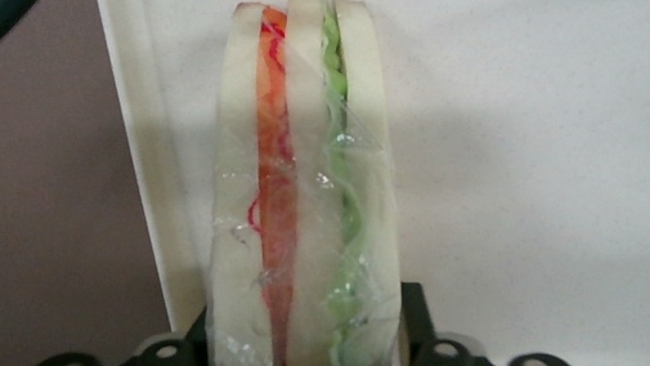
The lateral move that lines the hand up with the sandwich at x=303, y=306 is 2 millimeters left.
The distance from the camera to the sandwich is 120 millimeters.
